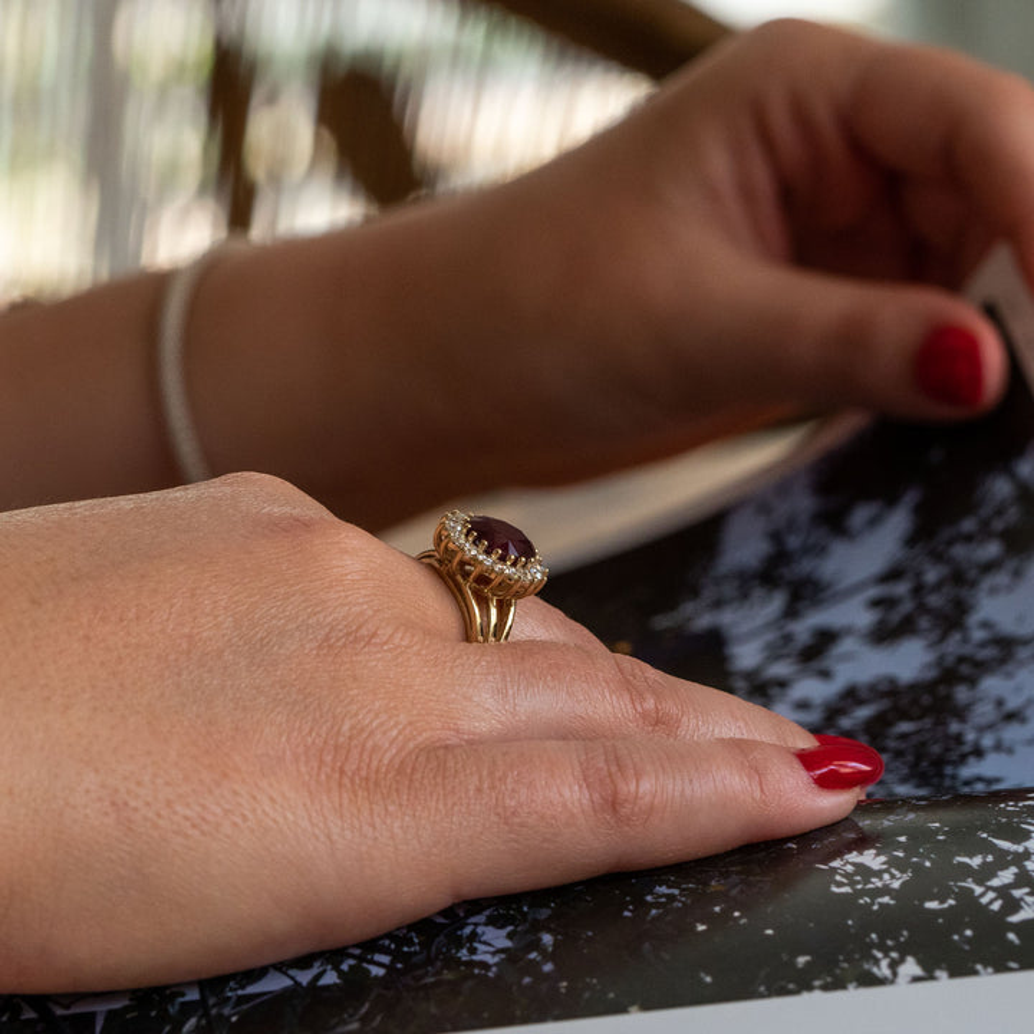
The span of the oval red gemstone along its longest direction is 0.012 m.
The straight-line distance between the oval red gemstone at (501,537) and the gold ring at (486,570) is 0.007 m.
